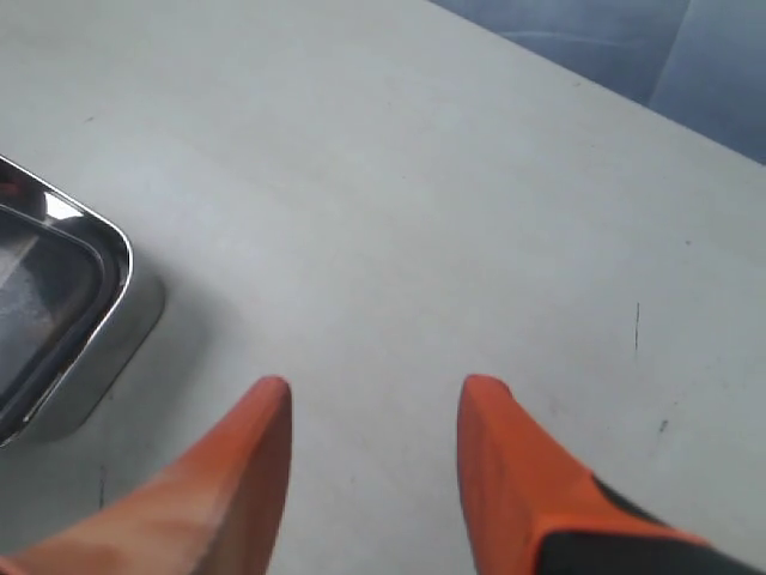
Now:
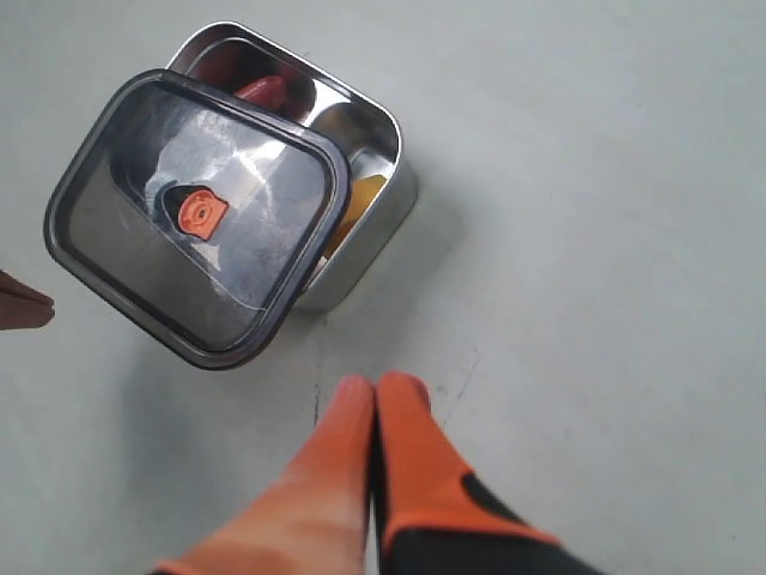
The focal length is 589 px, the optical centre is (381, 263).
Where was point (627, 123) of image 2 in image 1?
[408, 191]
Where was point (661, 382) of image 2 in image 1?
[446, 421]
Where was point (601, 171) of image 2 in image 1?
[388, 234]
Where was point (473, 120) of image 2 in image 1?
[273, 186]
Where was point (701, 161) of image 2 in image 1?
[467, 224]
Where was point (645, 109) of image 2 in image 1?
[421, 179]
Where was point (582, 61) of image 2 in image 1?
[368, 136]
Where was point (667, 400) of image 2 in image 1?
[451, 437]
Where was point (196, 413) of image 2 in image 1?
out of view
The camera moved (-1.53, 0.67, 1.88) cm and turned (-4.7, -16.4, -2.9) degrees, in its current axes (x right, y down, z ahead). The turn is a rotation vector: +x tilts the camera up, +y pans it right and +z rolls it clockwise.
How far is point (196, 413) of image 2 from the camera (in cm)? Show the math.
In image 1: out of view, so can't triangulate
Estimated depth ~ 42.5 cm
